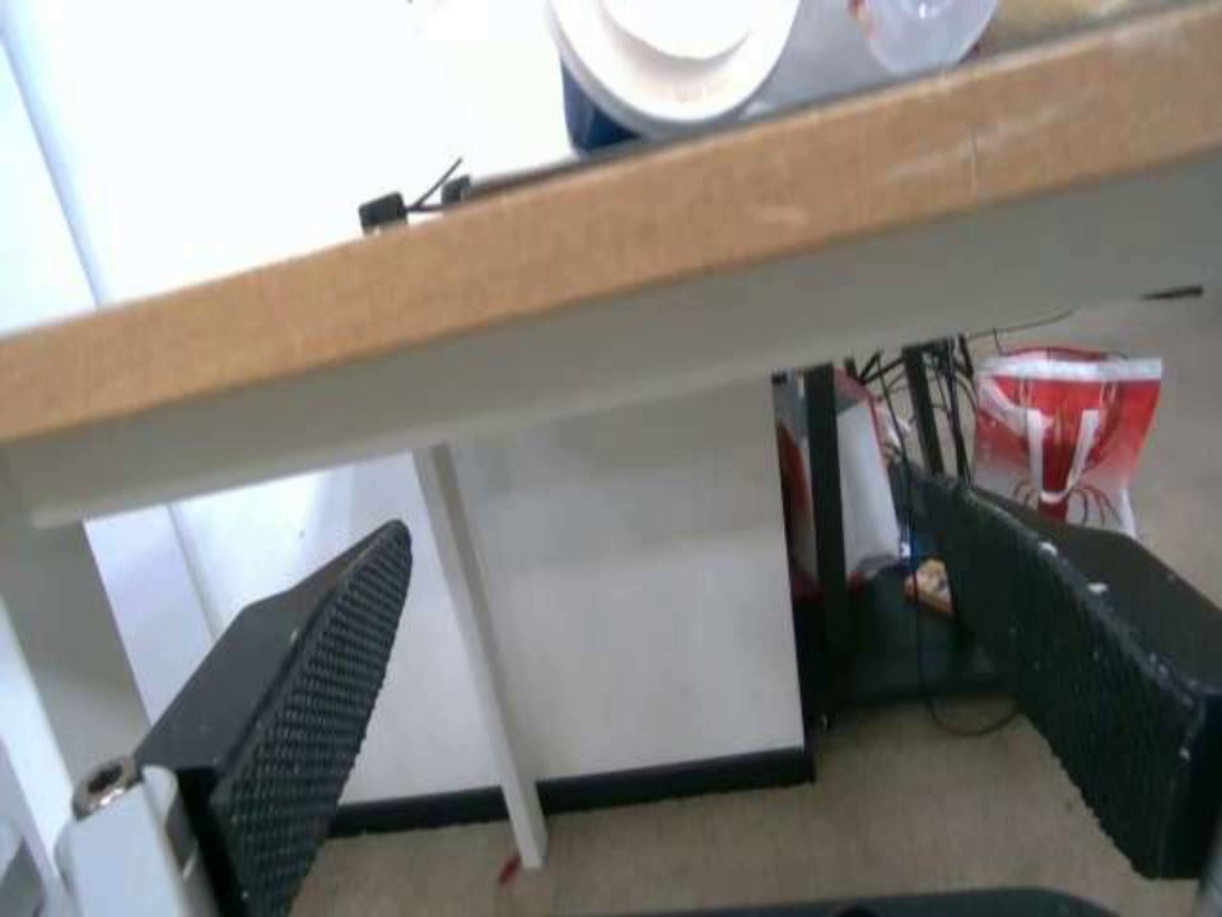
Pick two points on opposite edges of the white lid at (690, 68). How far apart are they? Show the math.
True size ≈ 6.6 cm
Edges: (568, 68), (772, 68)
Size in pixels = 772 − 568 = 204 px
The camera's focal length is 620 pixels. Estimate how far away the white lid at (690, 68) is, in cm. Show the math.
Depth = focal length × true size ÷ size in pixels = 620 × 6.6 ÷ 204 = 20.1 cm
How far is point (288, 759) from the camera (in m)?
0.074
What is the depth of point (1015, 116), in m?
0.129
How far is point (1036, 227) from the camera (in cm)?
14.4
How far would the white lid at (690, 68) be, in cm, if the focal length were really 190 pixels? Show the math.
Depth = focal length × true size ÷ size in pixels = 190 × 6.6 ÷ 204 = 6.1 cm
